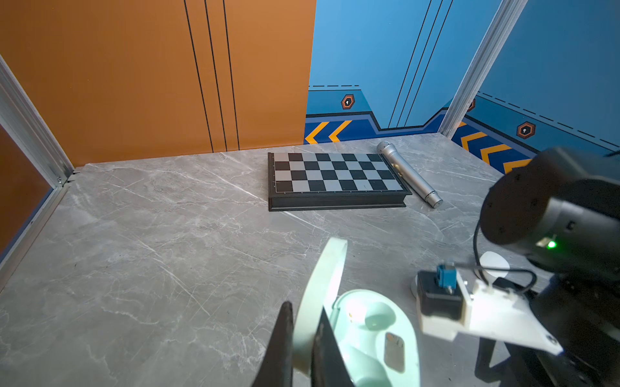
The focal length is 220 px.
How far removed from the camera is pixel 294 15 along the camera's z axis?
1.618ft

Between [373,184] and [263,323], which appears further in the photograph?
[373,184]

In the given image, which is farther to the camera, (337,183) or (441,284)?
(337,183)

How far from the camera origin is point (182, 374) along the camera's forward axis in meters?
0.258

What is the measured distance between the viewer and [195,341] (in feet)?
0.925

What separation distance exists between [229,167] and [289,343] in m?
0.530

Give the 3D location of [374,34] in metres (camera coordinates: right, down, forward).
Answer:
(0.193, -0.386, 0.576)

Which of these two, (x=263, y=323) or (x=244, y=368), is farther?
(x=263, y=323)

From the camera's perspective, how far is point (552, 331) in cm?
16.7

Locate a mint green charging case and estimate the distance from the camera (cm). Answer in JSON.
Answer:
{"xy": [372, 328], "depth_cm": 10.4}

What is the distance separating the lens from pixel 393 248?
418mm

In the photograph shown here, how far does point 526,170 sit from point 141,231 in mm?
520

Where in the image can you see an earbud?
[357,310]

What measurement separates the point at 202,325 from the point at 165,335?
0.045 metres

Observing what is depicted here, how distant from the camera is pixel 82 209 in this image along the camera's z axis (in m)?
0.419

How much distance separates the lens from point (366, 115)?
2.362 feet

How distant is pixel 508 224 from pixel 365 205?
0.334 m

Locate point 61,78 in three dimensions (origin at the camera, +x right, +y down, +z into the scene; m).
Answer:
(-0.483, -0.208, 0.435)

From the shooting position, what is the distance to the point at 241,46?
0.498 metres
